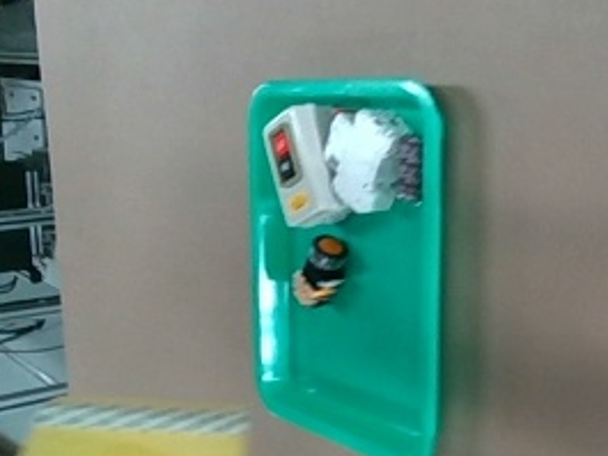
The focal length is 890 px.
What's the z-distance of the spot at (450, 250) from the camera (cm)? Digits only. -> 73.5
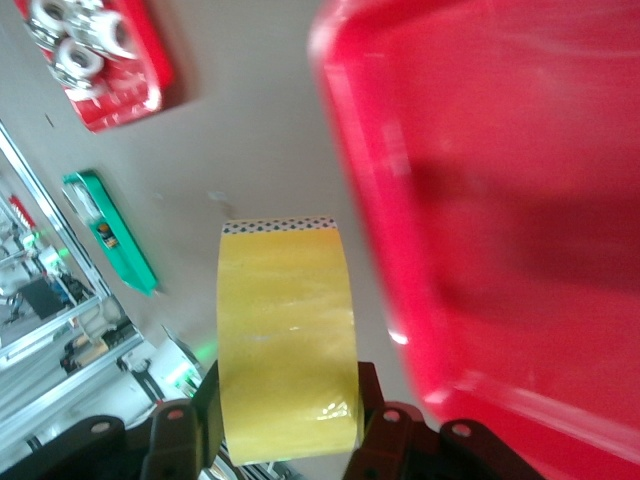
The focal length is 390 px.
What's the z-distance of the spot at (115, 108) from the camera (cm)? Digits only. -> 54.5
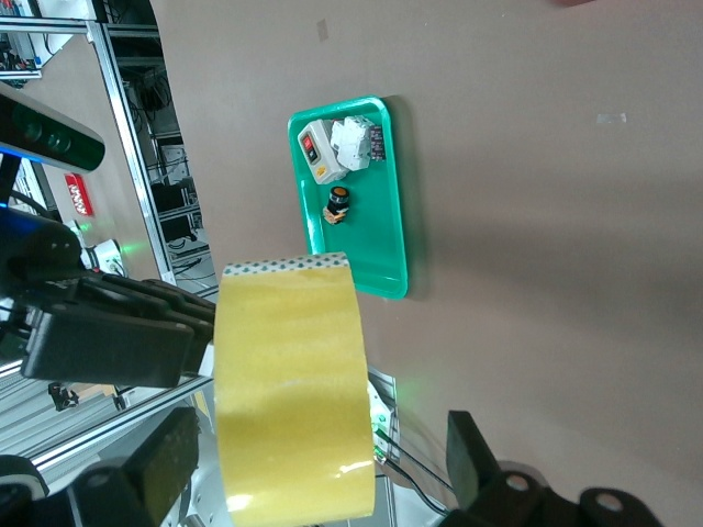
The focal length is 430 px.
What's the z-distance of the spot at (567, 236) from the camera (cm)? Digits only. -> 51.6
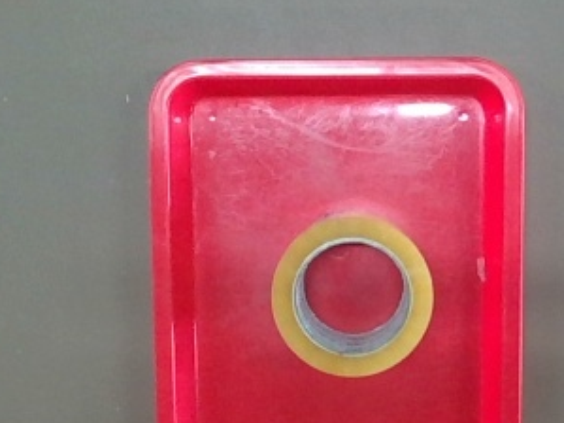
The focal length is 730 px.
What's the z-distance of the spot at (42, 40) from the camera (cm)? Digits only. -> 56.7
